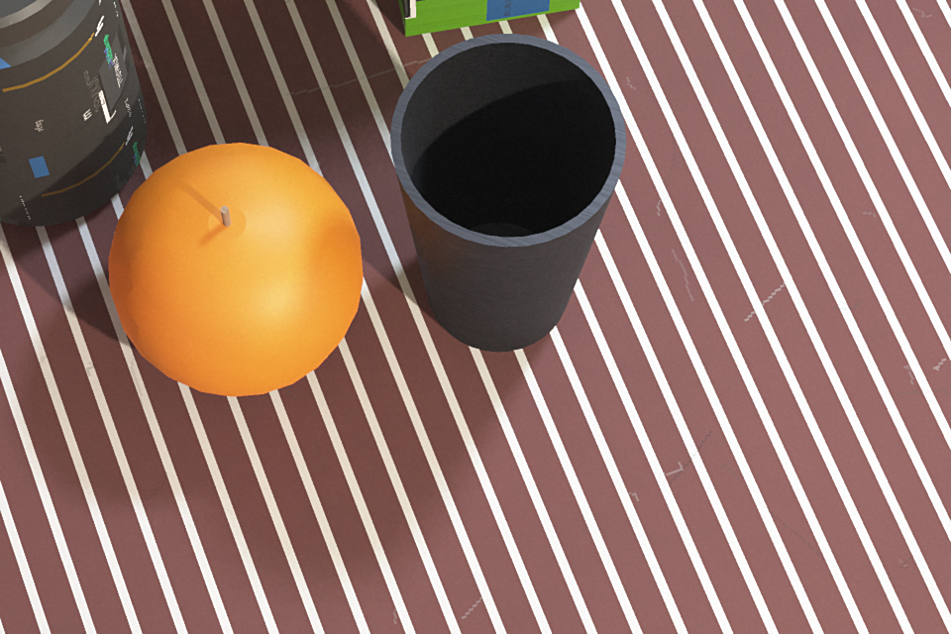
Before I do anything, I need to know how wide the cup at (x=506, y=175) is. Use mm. 66 millimetres
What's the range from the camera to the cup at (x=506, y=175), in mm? 777 millimetres
